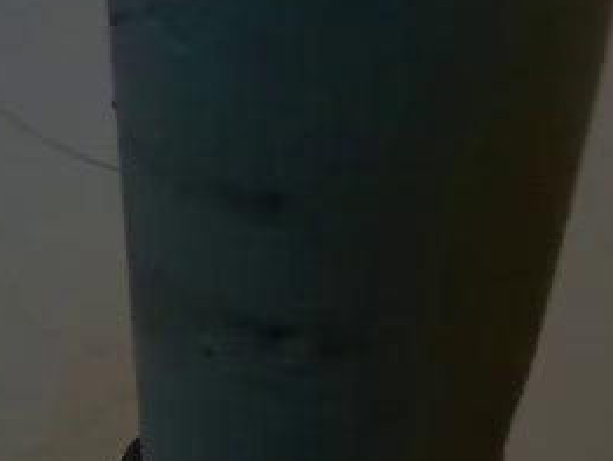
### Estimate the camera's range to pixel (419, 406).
5.6 cm

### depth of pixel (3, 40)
20.4 cm

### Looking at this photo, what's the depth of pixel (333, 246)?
5.4 cm

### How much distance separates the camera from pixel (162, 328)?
6.0 cm

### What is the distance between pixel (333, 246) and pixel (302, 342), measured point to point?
0.6 cm

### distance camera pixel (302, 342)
5.5 cm

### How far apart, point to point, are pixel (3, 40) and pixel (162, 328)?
16.1 cm

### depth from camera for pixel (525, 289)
6.0 cm

